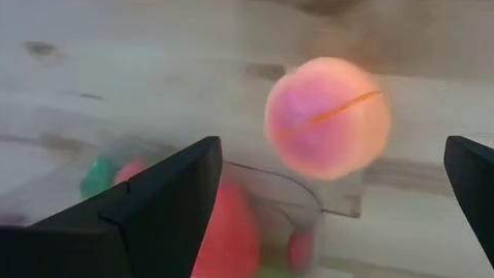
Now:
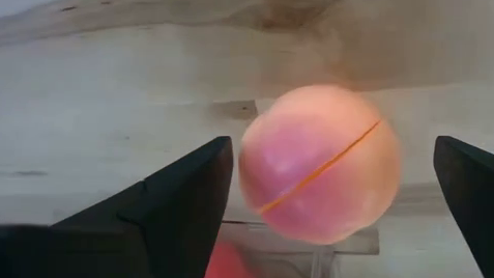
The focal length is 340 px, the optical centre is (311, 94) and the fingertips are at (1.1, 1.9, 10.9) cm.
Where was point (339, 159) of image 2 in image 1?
[341, 111]
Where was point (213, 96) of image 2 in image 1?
[253, 58]
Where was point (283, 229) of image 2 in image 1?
[291, 158]
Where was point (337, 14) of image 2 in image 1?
[363, 8]
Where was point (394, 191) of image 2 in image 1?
[380, 147]
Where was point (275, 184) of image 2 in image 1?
[294, 117]
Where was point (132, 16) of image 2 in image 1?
out of view
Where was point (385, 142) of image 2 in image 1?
[377, 108]
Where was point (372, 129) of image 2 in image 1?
[370, 96]
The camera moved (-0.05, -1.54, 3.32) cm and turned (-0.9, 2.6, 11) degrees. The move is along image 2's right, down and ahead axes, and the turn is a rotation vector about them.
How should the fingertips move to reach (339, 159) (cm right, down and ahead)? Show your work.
Match in image 1: (341, 111)
Lens distortion: small
Without the rotation = (341, 111) rotated by (0.9, -2.6, -11) degrees = (328, 101)
Disparity in y = 101 − 159 = -58 px
Pixels from centre = 101 − 94 = 7 px
Depth = (focal length × move down − pixels from centre × move ahead) ÷ disparity = (340 × (-1.54) − 7 × 3.32) ÷ (-58) = (-523.6 − 23.24) ÷ (-58) = -546.84 ÷ (-58) = 9.4 cm
Right of the camera = (x − centre x) × depth ÷ focal length = (339 − 311) × 9.4 ÷ 340 = 0.8 cm
Down from the camera = (y − centre y) × depth ÷ focal length = (159 − 94) × 9.4 ÷ 340 = 1.8 cm
From the fingertips = (right, down, depth) − fingertips = (0.8, 1.8, 9.4) − (1.1, 1.9, 10.9) = (-0.3, -0.1, -1.5) cm
Would the fingertips close on that exact spot? yes
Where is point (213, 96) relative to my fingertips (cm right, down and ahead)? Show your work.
Match in image 1: (253, 58)
Lens distortion: small
Without the rotation = (253, 58) rotated by (0.9, -2.6, -11) degrees = (231, 66)
Disparity in y = 66 − 96 = -30 px
Pixels from centre = 66 − 94 = -28 px
Depth = (focal length × move down − pixels from centre × move ahead) ÷ disparity = (340 × (-1.54) − (-28) × 3.32) ÷ (-30) = (-523.6 − (-92.96)) ÷ (-30) = -430.64 ÷ (-30) = 14.4 cm
Right of the camera = (x − centre x) × depth ÷ focal length = (213 − 311) × 14.4 ÷ 340 = -4.2 cm
Down from the camera = (y − centre y) × depth ÷ focal length = (96 − 94) × 14.4 ÷ 340 = 0.1 cm
From the fingertips = (right, down, depth) − fingertips = (-4.2, 0.1, 14.4) − (1.1, 1.9, 10.9) = (-5.3, -1.8, 3.5) cm
Would the fingertips close on that exact spot? no
